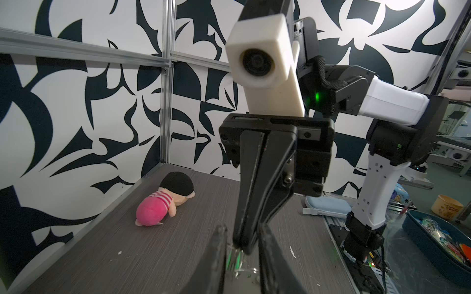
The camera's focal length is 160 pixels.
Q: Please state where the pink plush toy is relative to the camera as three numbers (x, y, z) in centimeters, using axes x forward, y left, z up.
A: (52.7, 21.1, -15.2)
